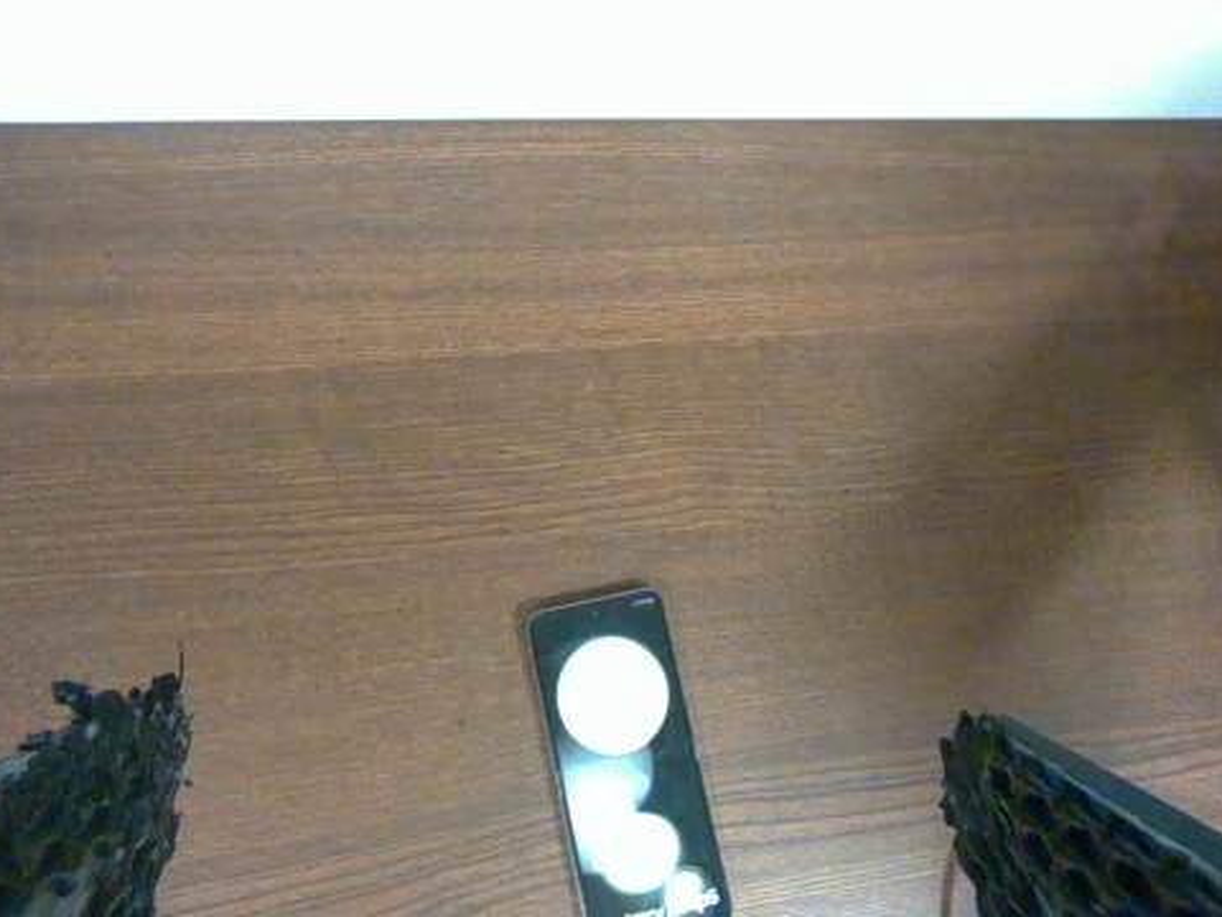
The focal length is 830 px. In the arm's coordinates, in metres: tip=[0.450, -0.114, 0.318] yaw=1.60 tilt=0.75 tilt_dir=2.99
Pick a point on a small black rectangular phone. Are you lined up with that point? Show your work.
Small black rectangular phone: pixel (650, 874)
Going straight down, the gripper lands at: (469, 712)
Gap right in the picture ≈ 0.090 m
Gap up in the picture ≈ -0.076 m
Picture right, in the arm's axes = (cos(yaw), sin(yaw)) = (cos(1.60), sin(1.60)) = (-0.029, 1.000)
Picture up, in the arm's axes = (-sin(yaw), cos(yaw)) = (-1.000, -0.029)
Move = gap right × picture right + gap up × picture up = 0.090 × (-0.029, 1.000) + (-0.076) × (-1.000, -0.029) = (0.073, 0.092) m
Target = tip + move = (0.450, -0.114) + (0.073, 0.092) = (0.523, -0.022) m
Distance to move = √(0.073² + 0.092²) = 0.117 m
Lined up (within 0.02 m)? 0.117 ≥ 0.02, so no
